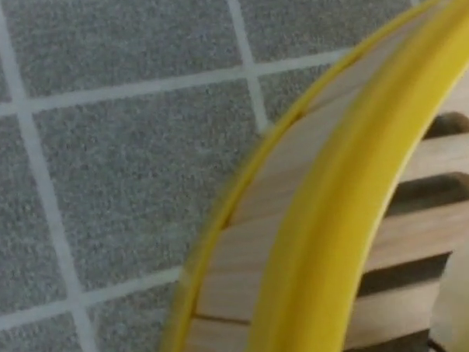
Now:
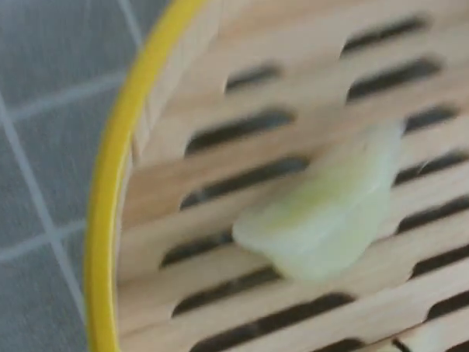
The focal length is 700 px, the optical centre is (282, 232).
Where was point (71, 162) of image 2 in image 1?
[120, 186]
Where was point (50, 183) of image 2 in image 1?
[81, 217]
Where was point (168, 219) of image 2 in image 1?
hidden
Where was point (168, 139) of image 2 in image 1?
hidden
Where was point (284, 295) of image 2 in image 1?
out of view
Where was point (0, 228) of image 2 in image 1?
out of view
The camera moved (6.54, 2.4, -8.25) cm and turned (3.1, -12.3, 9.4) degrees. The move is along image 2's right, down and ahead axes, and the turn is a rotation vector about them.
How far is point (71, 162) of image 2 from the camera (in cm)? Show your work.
Match in image 1: (120, 186)
Lens distortion: small
Without the rotation = (120, 186) rotated by (-3.1, 12.3, -9.4) degrees = (270, 239)
Disparity in x = 270 - 71 = 199 px
Pixels from centre = 270 - 282 = -12 px
Depth = (focal length * move right - pixels from centre * move ahead) / disparity = (700 * 6.54 - (-12) * (-8.25)) / 199 = (4578 - 99) / 199 = 4479 / 199 = 22.5 cm
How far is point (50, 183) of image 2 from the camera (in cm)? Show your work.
Match in image 1: (81, 217)
Lens distortion: small
Without the rotation = (81, 217) rotated by (-3.1, 12.3, -9.4) degrees = (239, 275)
Disparity in x = 239 - 50 = 189 px
Pixels from centre = 239 - 282 = -43 px
Depth = (focal length * move right - pixels from centre * move ahead) / disparity = (700 * 6.54 - (-43) * (-8.25)) / 189 = (4578 - 354.75) / 189 = 4223.25 / 189 = 22.3 cm
